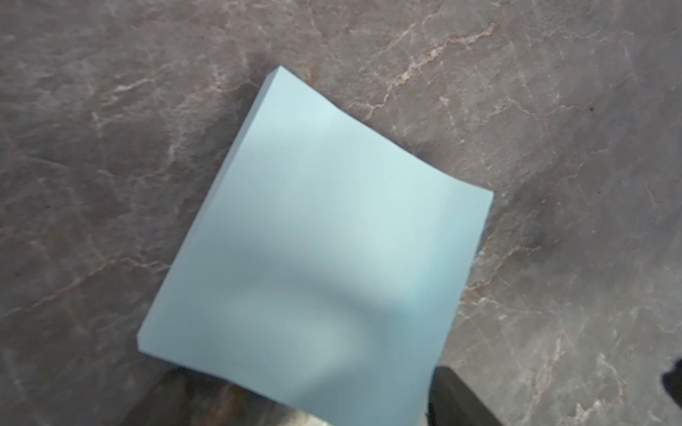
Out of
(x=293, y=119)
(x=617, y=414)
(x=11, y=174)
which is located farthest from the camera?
(x=617, y=414)

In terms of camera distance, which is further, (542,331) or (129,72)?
(542,331)

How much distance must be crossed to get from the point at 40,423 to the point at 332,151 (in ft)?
0.33

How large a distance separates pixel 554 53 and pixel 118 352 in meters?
0.20

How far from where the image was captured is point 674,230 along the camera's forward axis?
0.22 m

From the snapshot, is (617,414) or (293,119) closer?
(293,119)

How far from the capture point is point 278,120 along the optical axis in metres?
0.10

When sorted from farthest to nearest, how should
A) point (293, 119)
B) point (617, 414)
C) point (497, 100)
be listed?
point (617, 414)
point (497, 100)
point (293, 119)

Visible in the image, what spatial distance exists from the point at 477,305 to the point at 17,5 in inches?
6.69

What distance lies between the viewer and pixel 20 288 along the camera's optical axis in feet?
0.26

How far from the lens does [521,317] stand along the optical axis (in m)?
0.16

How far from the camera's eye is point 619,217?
0.19 m

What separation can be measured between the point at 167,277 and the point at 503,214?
0.13m

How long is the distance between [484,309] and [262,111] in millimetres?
112

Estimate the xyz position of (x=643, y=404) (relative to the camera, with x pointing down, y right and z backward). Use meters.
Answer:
(0.089, 0.150, -0.205)

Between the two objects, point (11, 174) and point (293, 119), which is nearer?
point (11, 174)

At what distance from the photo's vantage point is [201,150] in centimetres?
9.6

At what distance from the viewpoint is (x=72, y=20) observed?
8.0cm

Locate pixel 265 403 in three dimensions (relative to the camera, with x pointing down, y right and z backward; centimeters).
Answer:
(5.3, -2.3, -10.9)

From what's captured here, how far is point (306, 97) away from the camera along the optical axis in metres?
0.11

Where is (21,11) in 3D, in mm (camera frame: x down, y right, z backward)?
(-46, -78, -75)

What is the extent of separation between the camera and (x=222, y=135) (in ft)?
0.33

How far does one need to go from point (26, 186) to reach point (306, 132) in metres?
0.07
